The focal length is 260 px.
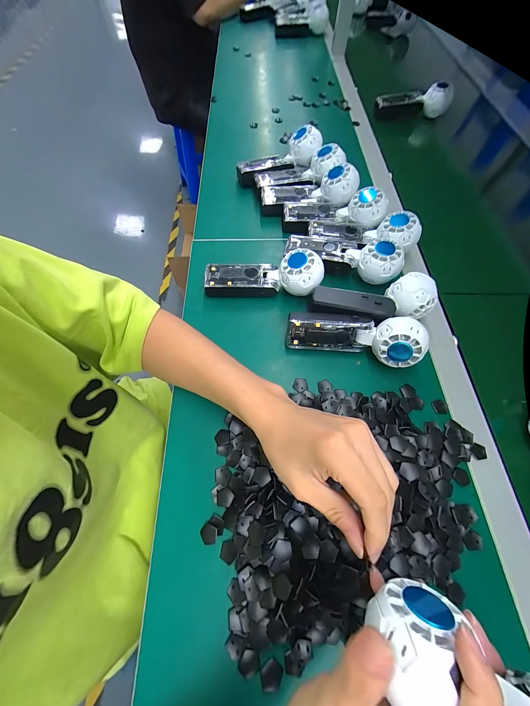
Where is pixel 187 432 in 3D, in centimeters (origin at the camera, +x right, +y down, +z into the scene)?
(-10.2, 10.4, 33.8)

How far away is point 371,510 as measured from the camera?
162 millimetres

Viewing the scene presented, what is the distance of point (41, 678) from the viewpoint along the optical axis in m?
0.222

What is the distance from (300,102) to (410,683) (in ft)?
3.034

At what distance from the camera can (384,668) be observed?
12.5cm

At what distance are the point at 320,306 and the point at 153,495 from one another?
40.8cm

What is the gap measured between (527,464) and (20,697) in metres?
0.543

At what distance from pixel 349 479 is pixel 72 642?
33.3 cm

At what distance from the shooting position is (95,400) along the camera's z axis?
29.9 centimetres

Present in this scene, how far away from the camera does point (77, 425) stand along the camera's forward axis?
295mm

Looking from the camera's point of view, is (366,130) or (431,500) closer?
(431,500)

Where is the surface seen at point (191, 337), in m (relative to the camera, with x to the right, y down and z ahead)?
(-0.084, -0.018, 0.294)

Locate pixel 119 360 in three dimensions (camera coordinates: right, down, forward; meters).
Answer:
(-0.170, 0.008, 0.302)

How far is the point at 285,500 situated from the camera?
26.4cm

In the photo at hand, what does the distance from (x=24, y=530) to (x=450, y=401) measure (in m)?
0.445

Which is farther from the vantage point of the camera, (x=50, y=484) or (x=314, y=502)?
(x=50, y=484)

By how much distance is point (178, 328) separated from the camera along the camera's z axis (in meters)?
0.299

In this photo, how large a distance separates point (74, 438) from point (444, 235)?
49.94 inches

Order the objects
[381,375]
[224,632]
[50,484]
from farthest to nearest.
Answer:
1. [381,375]
2. [224,632]
3. [50,484]

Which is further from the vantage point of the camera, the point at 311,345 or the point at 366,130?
the point at 366,130

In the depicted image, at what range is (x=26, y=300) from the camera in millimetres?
215

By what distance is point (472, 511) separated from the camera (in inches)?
10.70

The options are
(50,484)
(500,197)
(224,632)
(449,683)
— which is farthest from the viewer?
(500,197)
